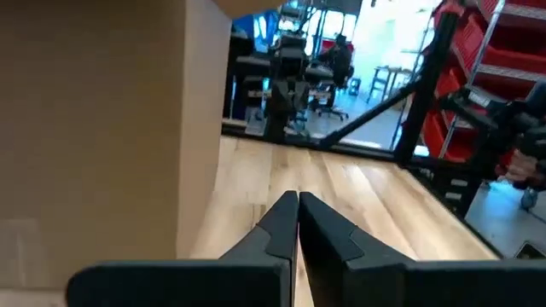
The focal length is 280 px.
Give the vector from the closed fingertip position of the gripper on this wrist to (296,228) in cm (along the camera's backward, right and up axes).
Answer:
(3.4, -0.4, 0.0)

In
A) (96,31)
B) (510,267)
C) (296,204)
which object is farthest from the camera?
(96,31)

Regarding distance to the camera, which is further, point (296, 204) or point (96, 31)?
point (96, 31)

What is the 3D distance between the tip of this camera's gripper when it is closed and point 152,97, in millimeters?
136

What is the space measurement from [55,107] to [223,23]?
191 millimetres

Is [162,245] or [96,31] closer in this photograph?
[96,31]

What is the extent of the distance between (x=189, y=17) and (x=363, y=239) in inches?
6.98

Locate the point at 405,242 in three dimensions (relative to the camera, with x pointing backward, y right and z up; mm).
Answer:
(-417, 198, -131)

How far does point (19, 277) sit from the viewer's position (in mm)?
234

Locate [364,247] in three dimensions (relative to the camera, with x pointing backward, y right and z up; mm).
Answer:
(-63, 20, -21)

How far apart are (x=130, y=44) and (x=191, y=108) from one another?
0.061m

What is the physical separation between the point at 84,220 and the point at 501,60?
1.854 meters

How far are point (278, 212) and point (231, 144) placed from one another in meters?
0.630

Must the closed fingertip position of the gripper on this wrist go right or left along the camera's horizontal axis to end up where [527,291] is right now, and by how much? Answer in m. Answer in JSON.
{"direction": "right", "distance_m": 0.022}

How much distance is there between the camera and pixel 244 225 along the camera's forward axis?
392 mm

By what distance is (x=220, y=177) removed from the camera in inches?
20.39

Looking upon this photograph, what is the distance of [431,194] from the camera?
615mm

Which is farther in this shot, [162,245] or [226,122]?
[226,122]

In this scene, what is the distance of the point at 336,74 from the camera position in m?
0.630

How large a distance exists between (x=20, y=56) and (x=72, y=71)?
0.030m

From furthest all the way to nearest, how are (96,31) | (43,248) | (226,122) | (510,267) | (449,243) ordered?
(226,122)
(449,243)
(43,248)
(96,31)
(510,267)

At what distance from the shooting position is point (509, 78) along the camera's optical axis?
1431 millimetres

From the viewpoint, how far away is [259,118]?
807 millimetres

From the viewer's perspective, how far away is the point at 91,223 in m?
0.218

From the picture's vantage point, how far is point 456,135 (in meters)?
1.757

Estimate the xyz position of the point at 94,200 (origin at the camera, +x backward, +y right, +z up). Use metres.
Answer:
(-0.211, -0.140, -0.034)

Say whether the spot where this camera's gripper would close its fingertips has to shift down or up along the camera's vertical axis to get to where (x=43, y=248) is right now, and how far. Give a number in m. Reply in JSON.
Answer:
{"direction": "down", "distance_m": 0.056}
